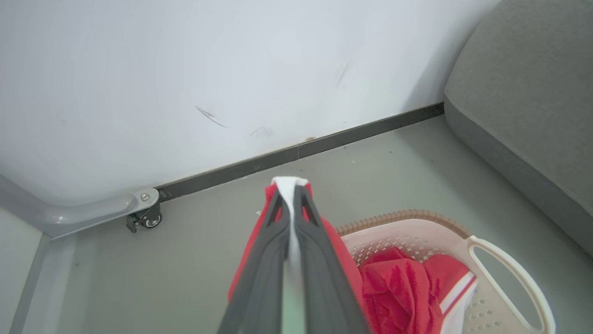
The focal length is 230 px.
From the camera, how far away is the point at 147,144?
0.392 m

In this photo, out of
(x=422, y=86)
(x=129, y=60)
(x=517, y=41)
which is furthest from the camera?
(x=422, y=86)

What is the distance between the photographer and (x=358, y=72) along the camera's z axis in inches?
17.37

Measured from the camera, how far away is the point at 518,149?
38.3 centimetres

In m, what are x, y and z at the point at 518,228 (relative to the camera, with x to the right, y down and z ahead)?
(0.423, 0.130, 0.412)

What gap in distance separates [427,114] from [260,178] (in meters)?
0.478

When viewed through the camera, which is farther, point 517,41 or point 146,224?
point 146,224

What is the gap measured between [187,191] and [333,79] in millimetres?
391

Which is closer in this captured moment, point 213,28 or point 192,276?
point 213,28

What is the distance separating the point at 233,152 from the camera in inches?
18.80

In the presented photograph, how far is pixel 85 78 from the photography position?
29.1cm

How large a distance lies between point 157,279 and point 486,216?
2.068 ft

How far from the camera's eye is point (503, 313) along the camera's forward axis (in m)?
0.228

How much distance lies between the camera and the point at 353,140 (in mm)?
584

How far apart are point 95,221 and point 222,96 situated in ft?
1.038

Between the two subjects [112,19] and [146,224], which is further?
[146,224]

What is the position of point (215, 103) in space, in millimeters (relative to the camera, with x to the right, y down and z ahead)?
(-139, -98, 386)

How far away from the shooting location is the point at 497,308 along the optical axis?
0.234m

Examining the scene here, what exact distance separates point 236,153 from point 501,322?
0.473m

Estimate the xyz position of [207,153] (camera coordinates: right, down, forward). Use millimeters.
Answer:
(-179, -14, 457)

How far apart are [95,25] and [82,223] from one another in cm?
32.8

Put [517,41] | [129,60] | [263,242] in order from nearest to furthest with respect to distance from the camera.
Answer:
[263,242] < [129,60] < [517,41]

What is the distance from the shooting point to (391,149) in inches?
22.31
